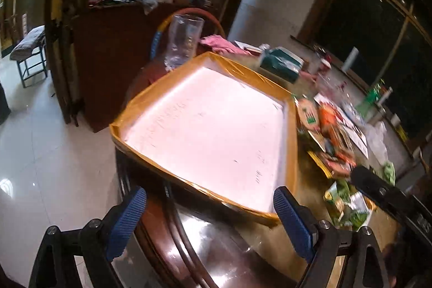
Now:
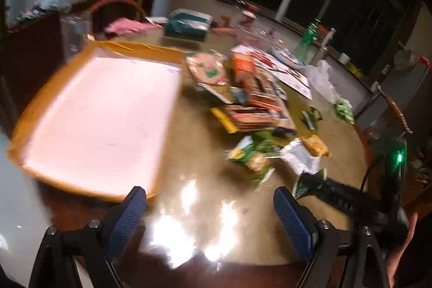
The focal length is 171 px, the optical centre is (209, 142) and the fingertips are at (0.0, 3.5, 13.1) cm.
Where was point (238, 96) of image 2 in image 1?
[327, 146]
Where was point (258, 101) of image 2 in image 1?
[342, 154]
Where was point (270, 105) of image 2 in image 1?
[348, 159]
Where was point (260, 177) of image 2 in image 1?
[337, 217]
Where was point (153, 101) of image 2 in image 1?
[265, 131]
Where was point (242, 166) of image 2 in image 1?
[329, 206]
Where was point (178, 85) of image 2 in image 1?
[287, 124]
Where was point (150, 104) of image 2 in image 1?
[265, 133]
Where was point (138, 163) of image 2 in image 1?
[258, 184]
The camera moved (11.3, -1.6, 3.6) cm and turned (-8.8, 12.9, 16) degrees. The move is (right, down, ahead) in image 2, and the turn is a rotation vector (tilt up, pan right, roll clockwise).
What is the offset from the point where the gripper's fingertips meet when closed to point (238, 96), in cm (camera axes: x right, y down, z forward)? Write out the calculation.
Match in image 1: (327, 146)
Lens distortion: too large to triangulate
Depth by eye: about 32.2 cm
Right of the camera: about 5.7 cm
Down from the camera: about -8.9 cm
Offset = (right, down, depth) - fingertips = (5.7, -8.9, 32.2) - (0.0, 3.5, 13.1) = (5.7, -12.4, 19.1) cm
Between the fingers? no
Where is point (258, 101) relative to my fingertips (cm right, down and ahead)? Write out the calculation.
Match in image 1: (342, 154)
Lens distortion: too large to triangulate
Depth by eye: about 29.5 cm
Right of the camera: about 8.9 cm
Down from the camera: about -7.5 cm
Offset = (right, down, depth) - fingertips = (8.9, -7.5, 29.5) - (0.0, 3.5, 13.1) = (8.9, -11.0, 16.4) cm
Between the fingers? no
